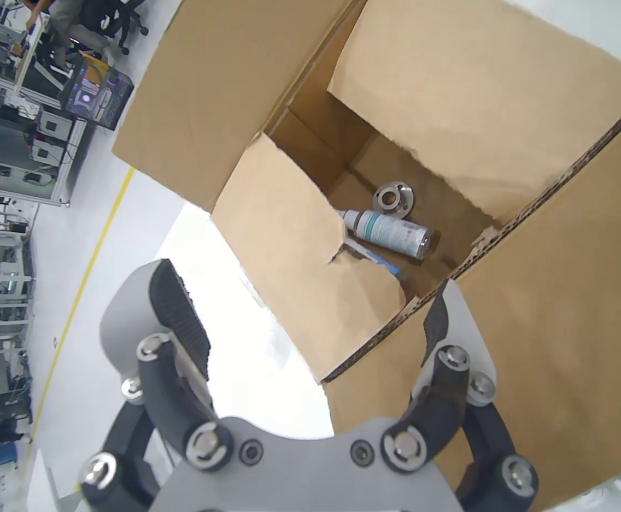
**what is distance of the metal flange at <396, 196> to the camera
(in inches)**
13.6

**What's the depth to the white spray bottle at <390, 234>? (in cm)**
32.7

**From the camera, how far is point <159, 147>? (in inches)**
11.2

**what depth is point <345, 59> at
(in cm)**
26.5

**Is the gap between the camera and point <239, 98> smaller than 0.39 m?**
yes

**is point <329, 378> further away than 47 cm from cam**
no

